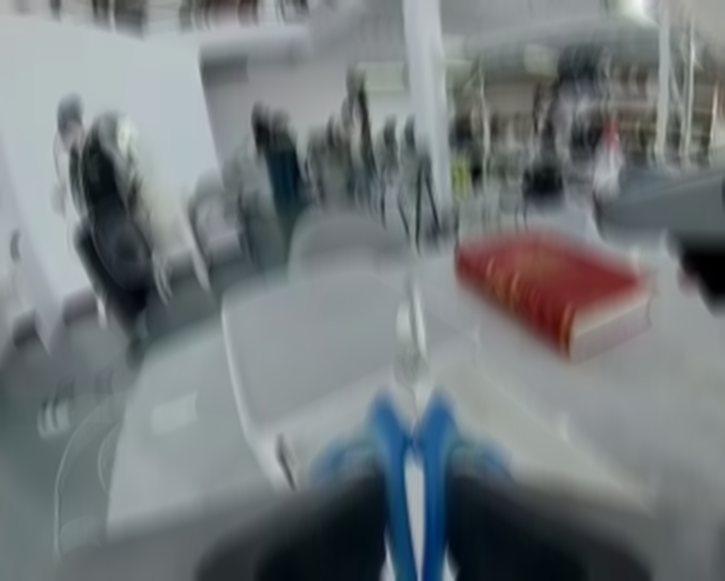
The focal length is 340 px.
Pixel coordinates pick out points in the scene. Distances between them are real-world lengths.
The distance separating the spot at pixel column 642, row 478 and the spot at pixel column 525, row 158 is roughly 2.588 m.
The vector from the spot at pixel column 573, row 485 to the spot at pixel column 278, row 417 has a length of 0.215 m.
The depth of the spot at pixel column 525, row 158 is 2.291 m.
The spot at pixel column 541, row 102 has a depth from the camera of 1.947 m.
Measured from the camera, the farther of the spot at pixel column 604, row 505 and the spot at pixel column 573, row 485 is the spot at pixel column 573, row 485.
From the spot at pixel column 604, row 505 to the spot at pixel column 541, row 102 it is 2.568 m.
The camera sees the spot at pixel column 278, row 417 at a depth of 0.232 m.
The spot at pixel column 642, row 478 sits 0.194 m from the camera.
